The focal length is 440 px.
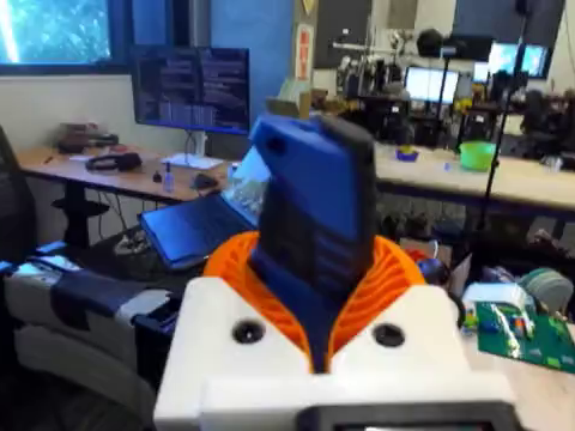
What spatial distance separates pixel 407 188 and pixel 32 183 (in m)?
1.805

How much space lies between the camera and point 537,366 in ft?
2.242

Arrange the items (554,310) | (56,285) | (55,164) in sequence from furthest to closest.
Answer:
1. (55,164)
2. (554,310)
3. (56,285)

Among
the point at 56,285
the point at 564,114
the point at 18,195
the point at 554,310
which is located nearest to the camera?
the point at 56,285

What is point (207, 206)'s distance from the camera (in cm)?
126.4

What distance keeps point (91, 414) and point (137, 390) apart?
4.759 ft

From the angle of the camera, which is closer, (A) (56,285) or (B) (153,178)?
(A) (56,285)

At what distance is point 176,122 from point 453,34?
5.393 metres

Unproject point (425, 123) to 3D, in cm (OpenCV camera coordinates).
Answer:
(143.4, -95.1, 447.4)

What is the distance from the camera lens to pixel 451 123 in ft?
15.394

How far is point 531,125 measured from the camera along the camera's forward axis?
589.1 centimetres

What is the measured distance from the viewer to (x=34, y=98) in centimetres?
220.4

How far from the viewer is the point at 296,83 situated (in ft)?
8.224

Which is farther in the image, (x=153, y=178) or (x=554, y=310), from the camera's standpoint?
(x=153, y=178)

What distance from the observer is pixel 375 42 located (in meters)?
6.108

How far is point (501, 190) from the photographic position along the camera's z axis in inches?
81.49

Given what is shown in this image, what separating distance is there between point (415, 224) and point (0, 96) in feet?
7.600

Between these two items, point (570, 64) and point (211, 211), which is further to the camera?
point (570, 64)

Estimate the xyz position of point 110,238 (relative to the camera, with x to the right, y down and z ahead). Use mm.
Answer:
(-1128, 149, 2855)

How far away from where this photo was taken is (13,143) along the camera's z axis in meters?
2.125

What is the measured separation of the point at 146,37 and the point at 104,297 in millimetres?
2958

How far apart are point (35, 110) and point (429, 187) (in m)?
1.975

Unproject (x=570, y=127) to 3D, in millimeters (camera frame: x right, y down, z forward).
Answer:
(3613, -1125, 5428)
